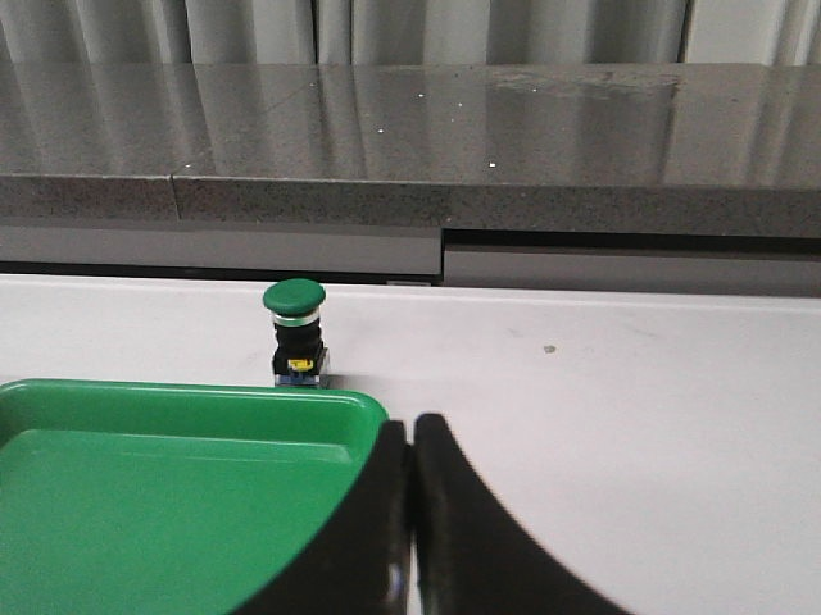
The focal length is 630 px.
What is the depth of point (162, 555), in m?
0.308
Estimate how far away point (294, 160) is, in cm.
56.0
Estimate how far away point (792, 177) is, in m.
0.494
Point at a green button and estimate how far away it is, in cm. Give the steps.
Pixel: (294, 328)
Edges: (293, 279), (295, 385)
Apparent size = sqrt((295 - 293)^2 + (385 - 279)^2) = 106 px
True size ≈ 6.6 cm
Distance from the camera = focal length * true size / apparent size = 630 * 6.6 / 106 = 39.2 cm
